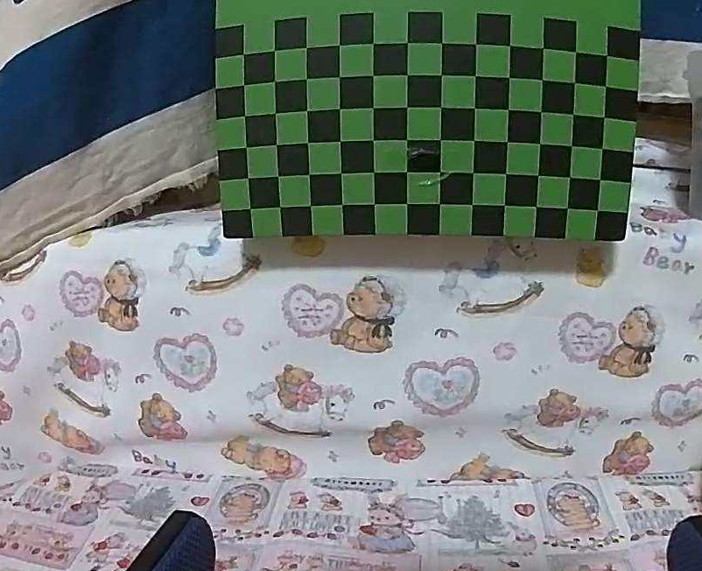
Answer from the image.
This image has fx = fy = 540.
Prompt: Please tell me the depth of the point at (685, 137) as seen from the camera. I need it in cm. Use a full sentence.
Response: Along the camera's viewing axis, the point at (685, 137) is 32.4 centimetres out.

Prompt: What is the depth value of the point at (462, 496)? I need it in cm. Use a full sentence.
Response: Relative to the camera, the point at (462, 496) sits at a depth of 25.9 centimetres.

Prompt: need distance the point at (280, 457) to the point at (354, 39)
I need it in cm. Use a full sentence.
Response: The direct distance between the point at (280, 457) and the point at (354, 39) works out to 21.5 centimetres.

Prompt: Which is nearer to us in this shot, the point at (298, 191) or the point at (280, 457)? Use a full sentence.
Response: Looking at the point at (298, 191) and the point at (280, 457), the camera sits closer to the point at (298, 191).

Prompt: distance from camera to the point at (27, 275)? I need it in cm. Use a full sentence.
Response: The photo places the point at (27, 275) at a depth of 27.0 centimetres.

